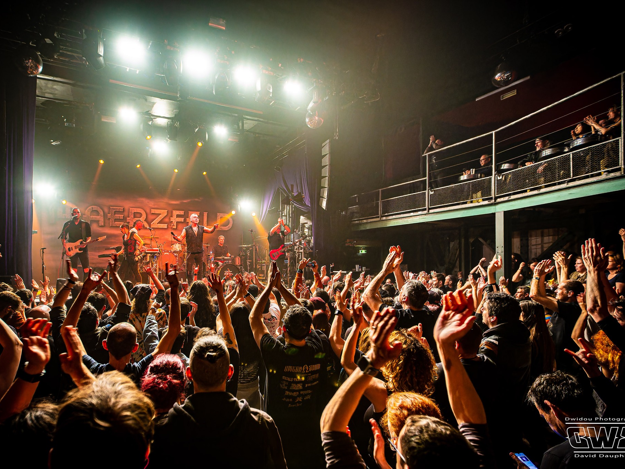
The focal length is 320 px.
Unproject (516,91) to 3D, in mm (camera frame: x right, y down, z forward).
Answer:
(5914, -4132, 9568)

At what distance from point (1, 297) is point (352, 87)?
29.4ft

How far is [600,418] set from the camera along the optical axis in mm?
1442

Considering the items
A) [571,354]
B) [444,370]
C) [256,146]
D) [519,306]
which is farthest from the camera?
[256,146]

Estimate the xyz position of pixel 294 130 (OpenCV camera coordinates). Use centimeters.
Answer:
(-75, -437, 1365)

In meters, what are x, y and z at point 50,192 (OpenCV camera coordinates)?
(-10.30, -1.66, 12.50)

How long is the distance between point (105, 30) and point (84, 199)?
8.81 meters

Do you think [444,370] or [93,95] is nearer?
[444,370]

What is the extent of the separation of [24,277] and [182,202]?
31.8 feet

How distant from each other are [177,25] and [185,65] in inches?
36.3

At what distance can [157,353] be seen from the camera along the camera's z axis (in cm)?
188

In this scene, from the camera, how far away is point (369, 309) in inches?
100

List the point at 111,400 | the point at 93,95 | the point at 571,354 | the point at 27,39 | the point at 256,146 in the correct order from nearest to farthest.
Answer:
the point at 111,400, the point at 571,354, the point at 27,39, the point at 93,95, the point at 256,146

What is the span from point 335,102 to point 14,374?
9.78 meters

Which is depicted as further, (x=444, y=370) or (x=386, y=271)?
(x=386, y=271)

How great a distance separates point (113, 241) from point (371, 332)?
15.5 m

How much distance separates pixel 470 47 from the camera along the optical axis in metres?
9.41

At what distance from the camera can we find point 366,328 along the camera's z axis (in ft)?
7.73

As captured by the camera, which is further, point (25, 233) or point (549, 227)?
point (549, 227)

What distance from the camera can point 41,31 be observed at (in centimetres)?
622

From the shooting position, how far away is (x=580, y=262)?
16.5ft

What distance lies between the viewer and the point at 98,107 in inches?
411

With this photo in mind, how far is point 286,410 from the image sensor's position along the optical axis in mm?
1862
